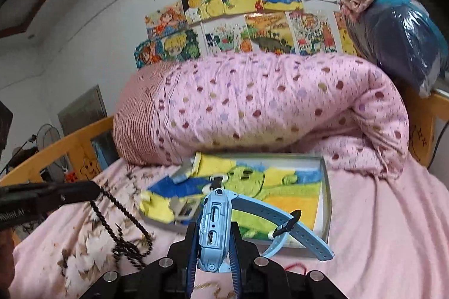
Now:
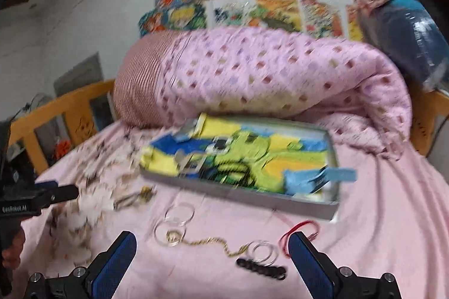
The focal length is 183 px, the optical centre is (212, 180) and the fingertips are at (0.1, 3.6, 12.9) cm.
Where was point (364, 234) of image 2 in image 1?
[354, 269]
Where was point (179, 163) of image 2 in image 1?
[174, 210]
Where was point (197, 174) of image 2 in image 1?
[191, 219]
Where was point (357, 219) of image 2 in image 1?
[348, 255]
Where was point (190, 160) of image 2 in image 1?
[185, 205]
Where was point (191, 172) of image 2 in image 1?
[185, 219]
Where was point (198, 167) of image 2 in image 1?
[192, 212]
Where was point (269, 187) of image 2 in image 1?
[261, 228]
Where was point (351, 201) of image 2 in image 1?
[345, 233]
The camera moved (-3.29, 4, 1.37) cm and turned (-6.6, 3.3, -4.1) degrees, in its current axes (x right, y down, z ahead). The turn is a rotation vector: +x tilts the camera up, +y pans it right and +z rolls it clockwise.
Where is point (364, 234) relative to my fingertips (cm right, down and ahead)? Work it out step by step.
Same point in image 1: (354, 269)
Lens distortion: too large to triangulate
Depth by eye ≈ 16.6 cm
Right of the camera ≈ 19.5 cm
Down from the camera ≈ 6.8 cm
Offset = (right, down, depth) − fingertips = (19.5, 6.8, 16.6) − (0.1, 3.6, 12.9) = (19.4, 3.2, 3.7) cm
Between the fingers? no
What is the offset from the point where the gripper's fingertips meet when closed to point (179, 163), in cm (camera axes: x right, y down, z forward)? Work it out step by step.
Same point in image 1: (174, 210)
Lens distortion: small
Corrected for the turn = (174, 210) rotated by (6.6, -3.3, 4.1) degrees = (162, 186)
Disparity in y = 186 − 163 = 23 px
Pixels from centre = 186 − 180 = 6 px
Depth = (focal length × move down − pixels from centre × move ahead) ÷ disparity = (183 × 4 − 6 × 1.37) ÷ 23 = (732 − 8.22) ÷ 23 = 723.78 ÷ 23 = 31.5 cm
Right of the camera ≈ -5.8 cm
Down from the camera ≈ -3.1 cm
Offset = (right, down, depth) − fingertips = (-5.8, -3.1, 31.5) − (0.1, 3.6, 12.9) = (-5.9, -6.7, 18.6) cm
Between the fingers? no
